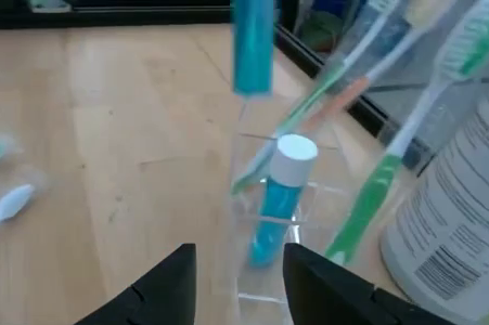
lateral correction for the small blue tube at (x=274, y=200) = right
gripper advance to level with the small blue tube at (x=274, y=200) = 10.5 centimeters
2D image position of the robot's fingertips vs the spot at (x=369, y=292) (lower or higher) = higher
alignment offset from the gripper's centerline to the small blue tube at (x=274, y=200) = 3.2 centimeters right; 2.2 centimeters down
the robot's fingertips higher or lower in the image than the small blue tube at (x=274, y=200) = lower
